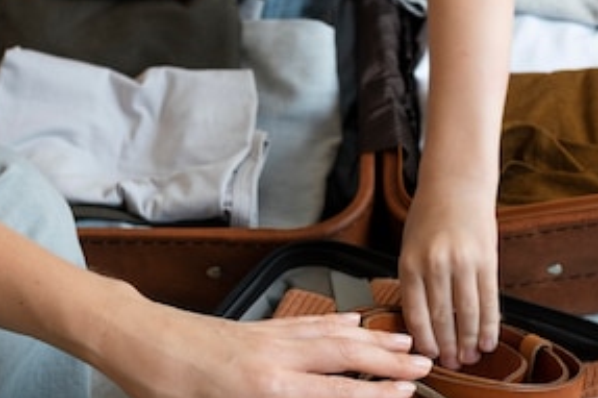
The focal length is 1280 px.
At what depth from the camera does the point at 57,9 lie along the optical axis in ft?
4.14

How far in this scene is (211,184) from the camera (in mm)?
1089

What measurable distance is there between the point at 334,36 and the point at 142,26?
0.19 metres

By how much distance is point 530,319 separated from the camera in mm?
957

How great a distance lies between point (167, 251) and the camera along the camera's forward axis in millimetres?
1083

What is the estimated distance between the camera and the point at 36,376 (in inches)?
35.8

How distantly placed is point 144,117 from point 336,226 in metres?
0.24

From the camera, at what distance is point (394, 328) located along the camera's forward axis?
84 centimetres

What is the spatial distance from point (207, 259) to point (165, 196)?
6cm

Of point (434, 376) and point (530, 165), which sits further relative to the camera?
point (530, 165)

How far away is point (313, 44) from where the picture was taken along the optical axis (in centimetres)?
122

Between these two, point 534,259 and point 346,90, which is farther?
point 346,90

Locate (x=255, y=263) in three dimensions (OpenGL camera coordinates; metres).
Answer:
(-0.04, -0.05, -1.08)

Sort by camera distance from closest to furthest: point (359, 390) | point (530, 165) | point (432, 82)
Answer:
point (359, 390)
point (432, 82)
point (530, 165)

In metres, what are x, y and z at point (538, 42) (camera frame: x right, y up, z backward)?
(0.23, 0.15, -1.26)

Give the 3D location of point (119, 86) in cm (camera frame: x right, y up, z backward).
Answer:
(-16, 10, -120)

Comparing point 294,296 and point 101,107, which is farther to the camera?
point 101,107

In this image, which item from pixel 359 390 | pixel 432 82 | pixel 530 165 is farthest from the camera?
pixel 530 165

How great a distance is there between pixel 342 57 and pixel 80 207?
33cm

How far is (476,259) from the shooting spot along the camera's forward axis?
31.8 inches

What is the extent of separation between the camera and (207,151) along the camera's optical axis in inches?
44.8

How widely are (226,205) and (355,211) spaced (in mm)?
111

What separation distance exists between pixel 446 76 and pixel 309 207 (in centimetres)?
27
